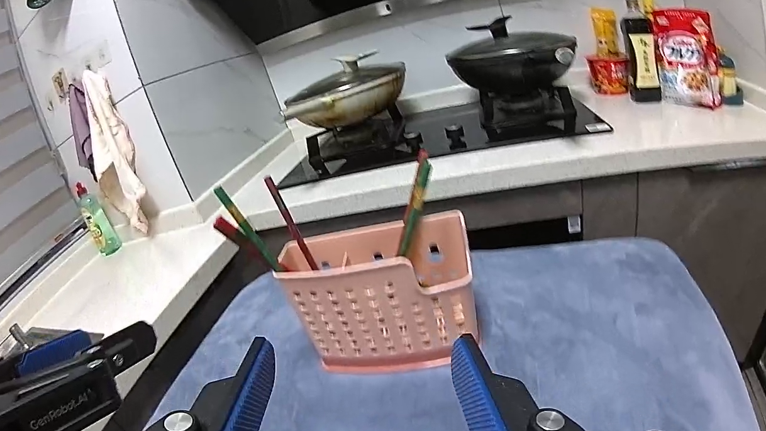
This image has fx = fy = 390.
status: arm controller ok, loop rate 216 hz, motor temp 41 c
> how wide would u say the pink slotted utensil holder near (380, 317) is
roughly 0.177m
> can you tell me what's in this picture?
a pink slotted holder with red and green sticks in it stands on a blue-grey surface, with two lidded pans on a stove, some food packages and hanging cloths behind it.
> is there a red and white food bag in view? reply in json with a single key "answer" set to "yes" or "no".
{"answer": "yes"}
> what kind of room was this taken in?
it looks like a kitchen.
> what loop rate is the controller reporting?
216 hz
